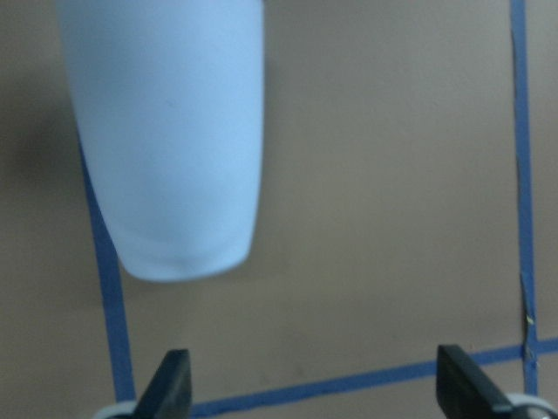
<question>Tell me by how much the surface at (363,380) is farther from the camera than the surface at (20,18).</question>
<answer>About 4.9 centimetres</answer>
